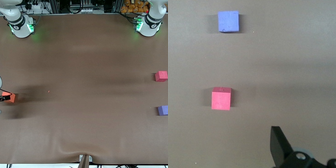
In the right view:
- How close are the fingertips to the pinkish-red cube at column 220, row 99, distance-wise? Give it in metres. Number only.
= 0.407
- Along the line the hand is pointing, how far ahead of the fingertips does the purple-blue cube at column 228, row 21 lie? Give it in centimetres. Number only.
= 38.3
